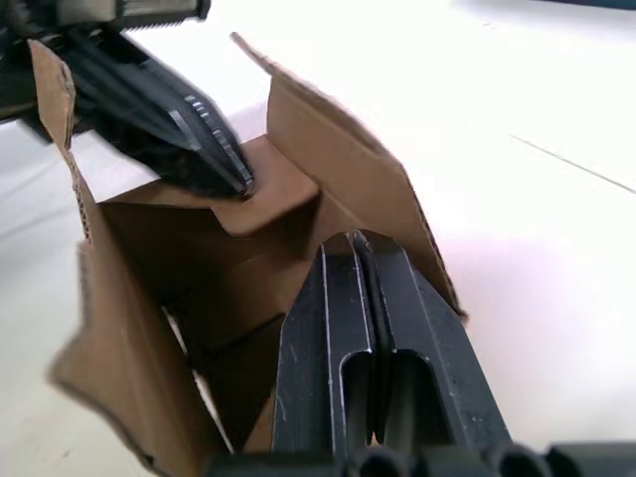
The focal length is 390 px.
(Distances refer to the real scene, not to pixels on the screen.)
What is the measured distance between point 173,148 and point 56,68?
3.7cm

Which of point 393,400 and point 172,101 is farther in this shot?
point 172,101

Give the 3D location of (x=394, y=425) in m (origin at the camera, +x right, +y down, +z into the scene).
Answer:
(0.013, 0.031, 0.063)

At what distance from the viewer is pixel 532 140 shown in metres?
0.236

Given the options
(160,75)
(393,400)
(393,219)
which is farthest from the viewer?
(160,75)

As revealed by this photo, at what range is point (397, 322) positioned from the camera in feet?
0.205

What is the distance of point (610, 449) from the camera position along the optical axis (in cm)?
4.7

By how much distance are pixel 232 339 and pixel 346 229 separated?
54 mm

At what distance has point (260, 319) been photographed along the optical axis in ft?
0.446

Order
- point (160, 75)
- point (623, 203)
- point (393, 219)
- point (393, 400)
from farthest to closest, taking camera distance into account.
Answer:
point (623, 203) → point (160, 75) → point (393, 219) → point (393, 400)

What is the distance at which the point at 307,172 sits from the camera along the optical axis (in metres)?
0.129

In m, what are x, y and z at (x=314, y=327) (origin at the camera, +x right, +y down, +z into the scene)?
(0.000, 0.015, 0.063)

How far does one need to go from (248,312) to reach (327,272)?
0.071 m

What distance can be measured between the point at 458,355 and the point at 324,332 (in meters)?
0.021

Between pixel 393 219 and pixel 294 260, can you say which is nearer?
pixel 393 219

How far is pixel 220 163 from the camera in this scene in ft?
0.394

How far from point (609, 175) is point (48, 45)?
0.860 ft

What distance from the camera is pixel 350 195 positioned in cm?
11.2

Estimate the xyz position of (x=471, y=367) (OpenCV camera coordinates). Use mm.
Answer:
(24, 20, 59)

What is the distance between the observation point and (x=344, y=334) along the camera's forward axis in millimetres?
61

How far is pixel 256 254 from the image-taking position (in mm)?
145
